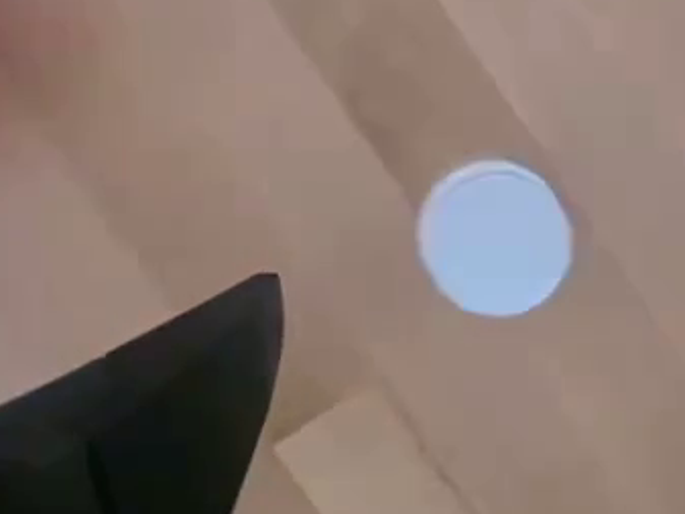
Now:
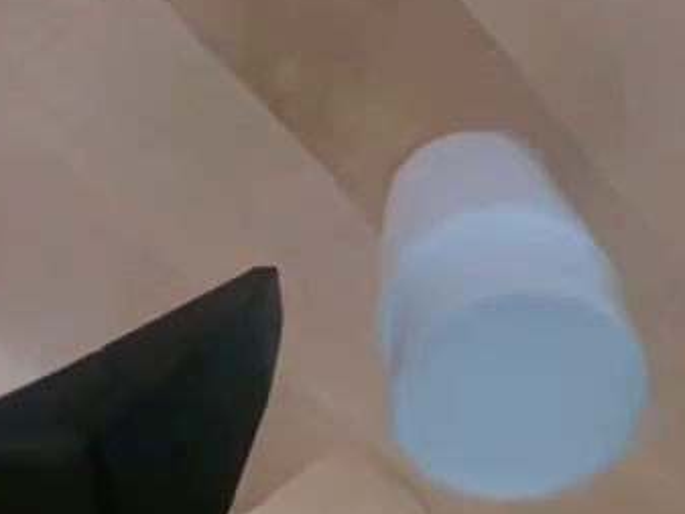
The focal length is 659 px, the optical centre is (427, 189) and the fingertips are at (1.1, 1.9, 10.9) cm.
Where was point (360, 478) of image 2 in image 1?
[376, 415]
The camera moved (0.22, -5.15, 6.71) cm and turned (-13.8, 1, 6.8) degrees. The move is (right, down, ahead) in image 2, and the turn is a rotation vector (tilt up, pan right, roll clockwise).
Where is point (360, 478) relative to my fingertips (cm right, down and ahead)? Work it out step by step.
In image 1: (376, 415)
Lens distortion: small
Corrected for the turn = (376, 415) rotated by (13.8, -1, -6.8) degrees = (384, 253)
Disparity in y = 253 - 478 = -225 px
Pixels from centre = 253 - 189 = 64 px
Depth = (focal length * move down - pixels from centre * move ahead) / disparity = (659 * (-5.15) - 64 * 6.71) / (-225) = (-3393.85 - 429.44) / (-225) = -3823.29 / (-225) = 17.0 cm
Right of the camera = (x - centre x) * depth / focal length = (360 - 427) * 17.0 / 659 = -1.7 cm
Down from the camera = (y - centre y) * depth / focal length = (478 - 189) * 17.0 / 659 = 7.5 cm
Offset = (right, down, depth) - fingertips = (-1.7, 7.5, 17.0) - (1.1, 1.9, 10.9) = (-2.8, 5.6, 6.1) cm
Between the fingers? no
